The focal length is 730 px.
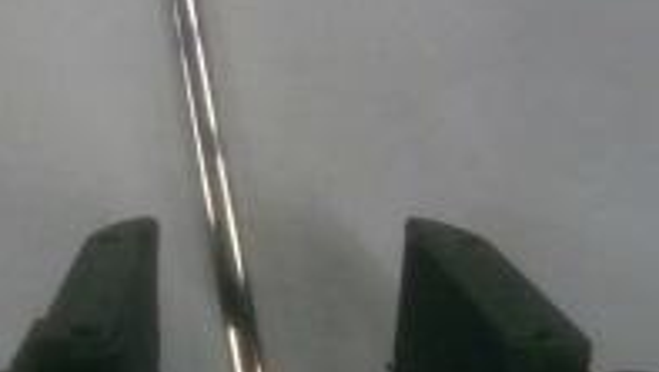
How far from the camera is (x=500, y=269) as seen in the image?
8.5 cm

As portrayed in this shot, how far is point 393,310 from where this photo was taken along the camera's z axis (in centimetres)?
13.2

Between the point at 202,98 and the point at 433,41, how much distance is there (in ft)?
0.135

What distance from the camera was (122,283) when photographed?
0.078 m

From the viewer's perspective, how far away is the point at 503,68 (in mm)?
134

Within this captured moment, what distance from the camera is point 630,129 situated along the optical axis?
137 millimetres

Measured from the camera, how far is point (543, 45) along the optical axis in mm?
134

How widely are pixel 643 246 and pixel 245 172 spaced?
7.2 cm

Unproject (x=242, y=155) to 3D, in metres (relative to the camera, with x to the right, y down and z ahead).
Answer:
(-0.016, -0.005, 0.128)

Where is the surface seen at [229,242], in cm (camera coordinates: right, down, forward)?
(-1.8, 1.0, 12.8)

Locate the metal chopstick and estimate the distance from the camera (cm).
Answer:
(212, 192), 12.7 cm

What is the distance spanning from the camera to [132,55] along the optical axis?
0.409 ft

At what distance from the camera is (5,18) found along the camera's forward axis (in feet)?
0.399

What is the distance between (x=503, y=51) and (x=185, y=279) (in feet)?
0.224

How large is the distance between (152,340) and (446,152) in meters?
0.066
